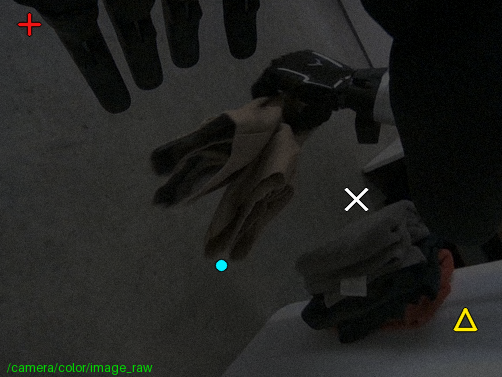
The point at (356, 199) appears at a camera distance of 1.57 m.
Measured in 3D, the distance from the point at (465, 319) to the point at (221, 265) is 0.52 m.
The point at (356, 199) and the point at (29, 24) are 1.32 m apart.
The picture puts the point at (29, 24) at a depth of 0.70 m.
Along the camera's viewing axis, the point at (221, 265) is 0.85 m out.
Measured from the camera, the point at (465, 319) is 0.52 m away.
